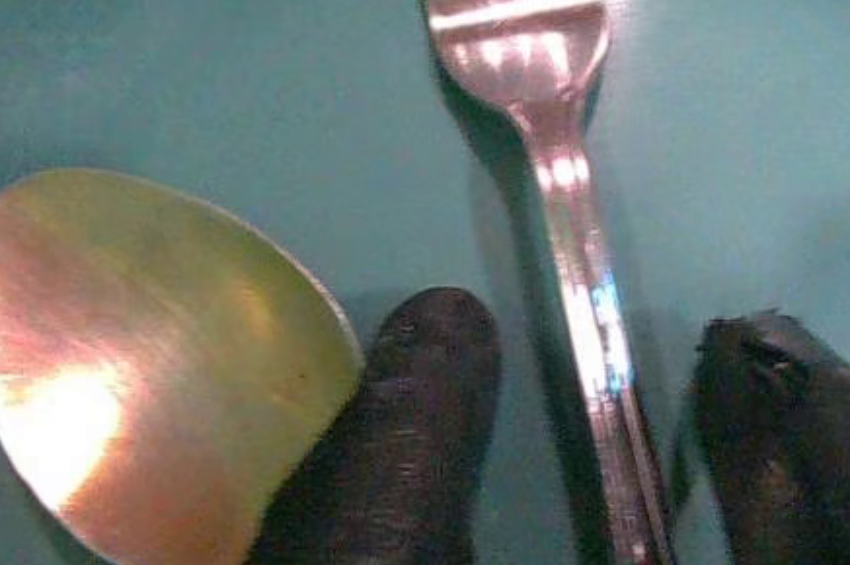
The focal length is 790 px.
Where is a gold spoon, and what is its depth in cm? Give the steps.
Pixel: (135, 367)
Edges: (41, 501), (222, 210)
Apparent span = √((222 - 41)² + (501 - 210)²) = 343 px
Physical span ≈ 3.9 cm
Depth = focal length × physical span / apparent span = 790 × 3.9 / 343 = 9.0 cm
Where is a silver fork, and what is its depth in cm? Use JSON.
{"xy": [542, 115], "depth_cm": 10.1}
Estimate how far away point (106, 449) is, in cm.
9.1
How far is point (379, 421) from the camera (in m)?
0.081
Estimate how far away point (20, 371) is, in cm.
9.0
